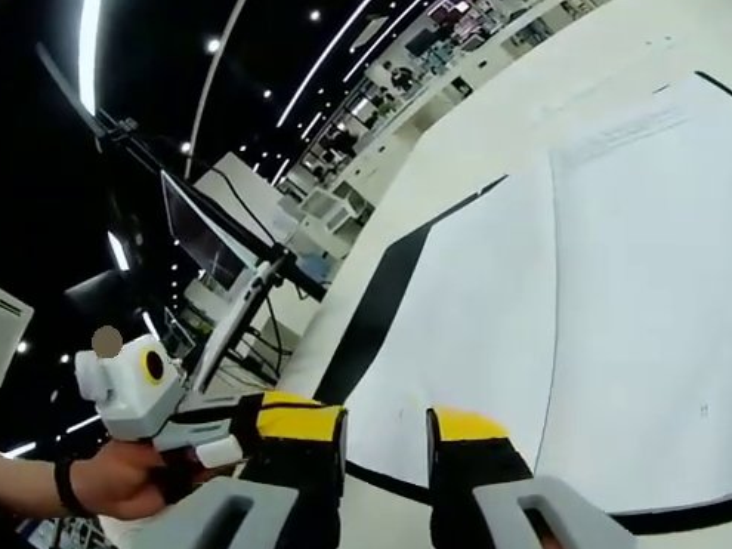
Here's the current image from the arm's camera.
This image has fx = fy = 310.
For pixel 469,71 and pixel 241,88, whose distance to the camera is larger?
It's pixel 241,88.
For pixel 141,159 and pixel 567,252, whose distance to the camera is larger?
It's pixel 141,159.
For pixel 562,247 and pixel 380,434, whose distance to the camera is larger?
It's pixel 380,434.
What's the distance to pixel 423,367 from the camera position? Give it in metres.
0.221 meters, roughly.
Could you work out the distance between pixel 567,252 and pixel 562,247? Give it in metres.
It's about 0.006 meters.
